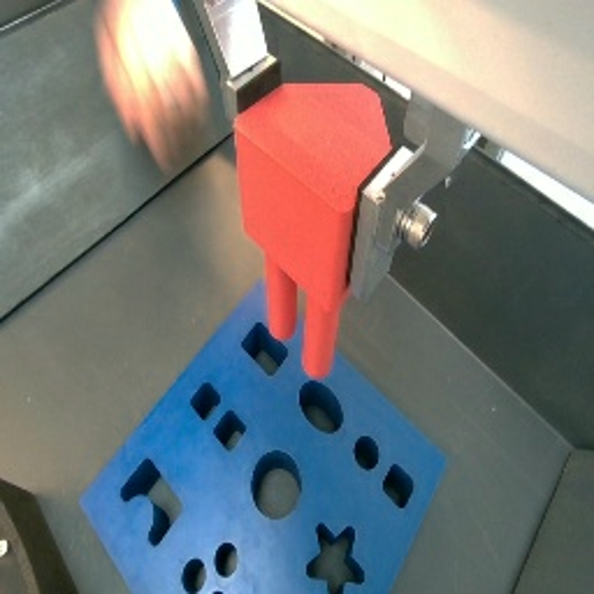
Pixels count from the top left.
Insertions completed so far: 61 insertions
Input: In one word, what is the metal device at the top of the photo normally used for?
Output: Gripping
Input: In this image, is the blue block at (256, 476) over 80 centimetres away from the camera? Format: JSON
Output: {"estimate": false}
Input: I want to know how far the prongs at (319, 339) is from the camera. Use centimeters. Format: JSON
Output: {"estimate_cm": 17.0}
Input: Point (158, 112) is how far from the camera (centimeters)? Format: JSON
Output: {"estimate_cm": 50.2}
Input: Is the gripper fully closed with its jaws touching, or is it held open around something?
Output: The gripper is held open around an object clasped between its jaws.
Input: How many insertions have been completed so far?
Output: A total of 61 insertions have been completed so far.
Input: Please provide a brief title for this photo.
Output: Robotic Peg Insertion Task
